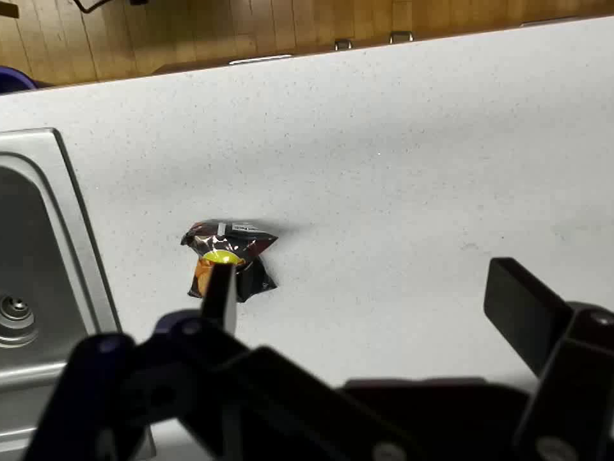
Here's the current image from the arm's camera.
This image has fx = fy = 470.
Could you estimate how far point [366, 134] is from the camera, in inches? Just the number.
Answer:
24
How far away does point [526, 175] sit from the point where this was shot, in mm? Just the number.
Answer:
674
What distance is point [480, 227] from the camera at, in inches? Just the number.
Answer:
27
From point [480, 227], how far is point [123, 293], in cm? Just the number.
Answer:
52
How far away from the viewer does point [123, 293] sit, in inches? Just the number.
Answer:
25
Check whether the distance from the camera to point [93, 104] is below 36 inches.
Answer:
Yes.
